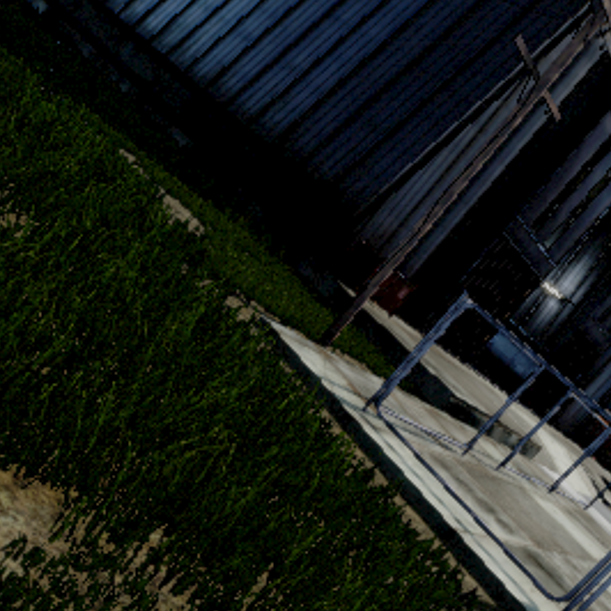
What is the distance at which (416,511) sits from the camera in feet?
28.3

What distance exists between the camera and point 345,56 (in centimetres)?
2354

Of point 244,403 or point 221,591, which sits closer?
point 221,591

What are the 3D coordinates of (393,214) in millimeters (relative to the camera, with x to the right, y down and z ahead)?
(2589, -2521, 21524)

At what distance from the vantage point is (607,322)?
112ft

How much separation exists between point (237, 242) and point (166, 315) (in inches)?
373

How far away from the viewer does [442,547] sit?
8.07 m

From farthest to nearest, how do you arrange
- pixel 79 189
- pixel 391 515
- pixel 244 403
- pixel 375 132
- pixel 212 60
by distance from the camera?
pixel 212 60, pixel 375 132, pixel 79 189, pixel 391 515, pixel 244 403

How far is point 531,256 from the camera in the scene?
26864mm

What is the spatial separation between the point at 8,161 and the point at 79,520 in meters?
5.37

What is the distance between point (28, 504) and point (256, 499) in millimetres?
1823

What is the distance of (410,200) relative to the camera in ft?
70.8

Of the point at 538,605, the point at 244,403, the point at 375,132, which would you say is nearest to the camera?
the point at 244,403

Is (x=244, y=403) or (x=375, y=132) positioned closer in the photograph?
(x=244, y=403)

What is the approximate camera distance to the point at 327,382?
10379 mm

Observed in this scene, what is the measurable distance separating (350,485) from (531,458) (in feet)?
53.3

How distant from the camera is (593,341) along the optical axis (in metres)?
34.6

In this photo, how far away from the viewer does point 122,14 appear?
30.0m

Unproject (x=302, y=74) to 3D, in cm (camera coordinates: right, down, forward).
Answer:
(-6, -708, 2383)

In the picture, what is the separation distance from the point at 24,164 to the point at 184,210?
7.48 metres

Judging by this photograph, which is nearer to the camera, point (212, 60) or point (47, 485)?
point (47, 485)

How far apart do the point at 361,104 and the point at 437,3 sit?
4060mm

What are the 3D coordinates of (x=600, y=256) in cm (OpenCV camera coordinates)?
(1707, -268, 4233)
